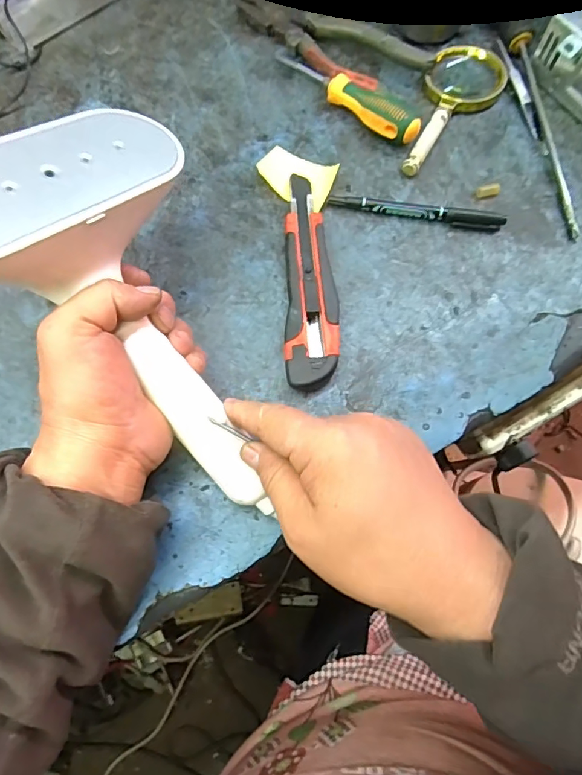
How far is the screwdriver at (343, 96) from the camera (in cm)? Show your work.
Opposite edges: (280, 53), (413, 142)
True size across the line of sight: about 13.7 cm
Size in the image = sqrt((413 - 280)^2 + (142 - 53)^2) = 160 px
Focal length: about 480 px
Distance = focal length * true size / size in the image = 480 * 13.7 / 160 = 41.1 cm
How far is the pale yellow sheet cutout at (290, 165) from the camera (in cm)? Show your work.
Opposite edges: (256, 163), (331, 190)
True size across the line of sight: about 6.5 cm
Size in the image = sqrt((331 - 256)^2 + (190 - 163)^2) = 80 px
Distance = focal length * true size / size in the image = 480 * 6.5 / 80 = 39.0 cm
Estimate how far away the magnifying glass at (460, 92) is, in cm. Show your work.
Opposite edges: (400, 169), (507, 71)
True size across the line of sight: about 12.3 cm
Size in the image = sqrt((507 - 400)^2 + (169 - 71)^2) = 145 px
Distance = focal length * true size / size in the image = 480 * 12.3 / 145 = 40.7 cm
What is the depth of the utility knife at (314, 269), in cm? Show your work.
Opposite edges: (307, 178), (305, 393)
True size across the line of sight: about 16.2 cm
Size in the image = sqrt((307 - 305)^2 + (393 - 178)^2) = 215 px
Distance = focal length * true size / size in the image = 480 * 16.2 / 215 = 36.2 cm
